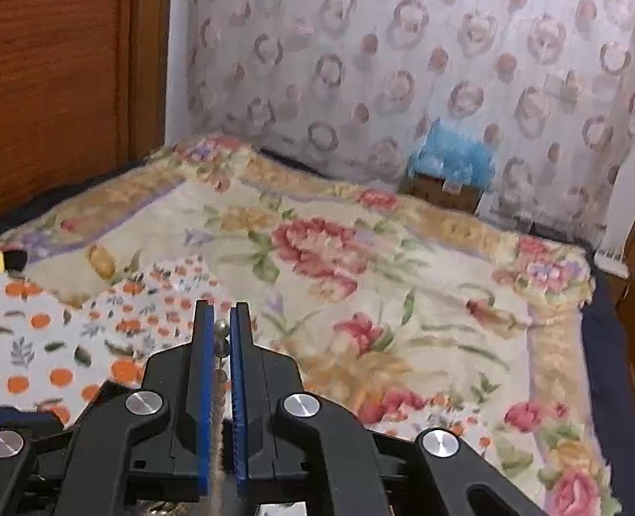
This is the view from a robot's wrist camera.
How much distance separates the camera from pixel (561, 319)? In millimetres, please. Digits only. 1013
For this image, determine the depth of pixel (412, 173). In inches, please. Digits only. 74.2
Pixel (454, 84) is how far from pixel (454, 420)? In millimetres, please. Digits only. 1535
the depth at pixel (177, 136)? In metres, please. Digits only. 2.308
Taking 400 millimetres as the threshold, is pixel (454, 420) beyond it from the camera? Yes.
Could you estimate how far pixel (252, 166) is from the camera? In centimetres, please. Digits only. 138.1
